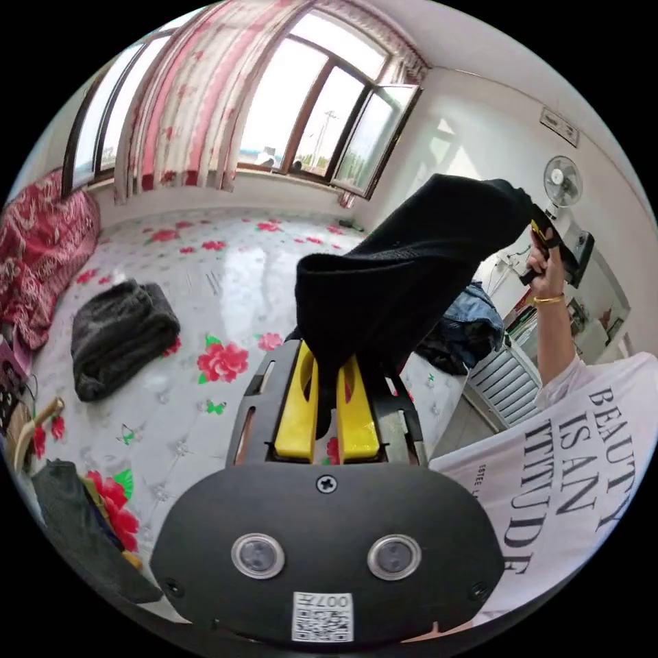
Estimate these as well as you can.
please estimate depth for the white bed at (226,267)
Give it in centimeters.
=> 124.8 centimeters.
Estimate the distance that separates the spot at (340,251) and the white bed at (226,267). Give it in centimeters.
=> 137.2 centimeters.
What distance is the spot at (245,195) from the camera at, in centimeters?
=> 202.4 centimeters.
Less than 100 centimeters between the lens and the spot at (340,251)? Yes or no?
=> No.
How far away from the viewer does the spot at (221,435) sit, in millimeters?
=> 563 millimeters.
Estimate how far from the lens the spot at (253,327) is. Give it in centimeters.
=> 96.0 centimeters.
